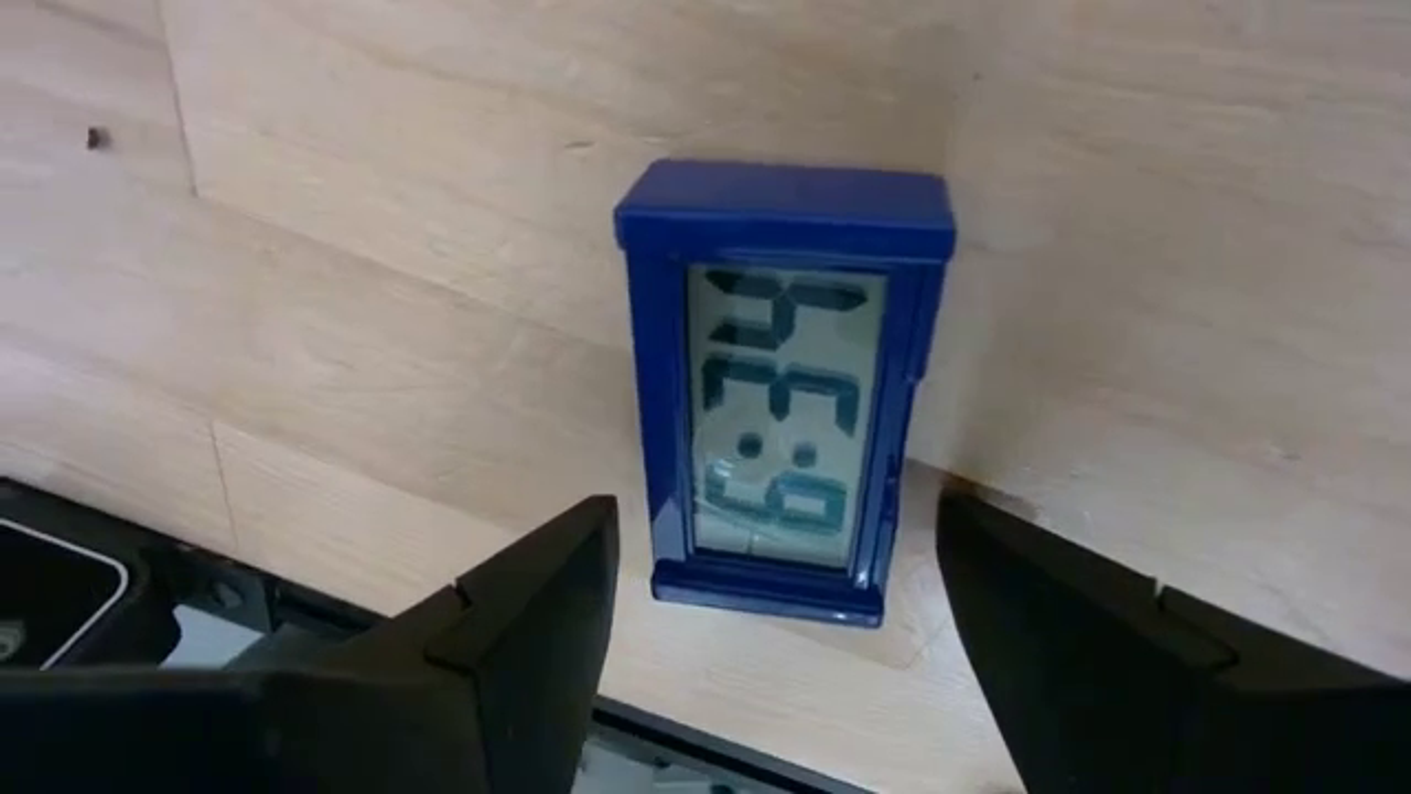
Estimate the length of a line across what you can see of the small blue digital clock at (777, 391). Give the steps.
True span ≈ 3.3 cm
Opposite edges: (638, 382), (910, 401)
Span in the image = √((910 − 638)² + (401 − 382)²) = 273 px
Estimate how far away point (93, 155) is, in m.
0.104
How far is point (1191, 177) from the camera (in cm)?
7.1
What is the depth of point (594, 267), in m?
0.094
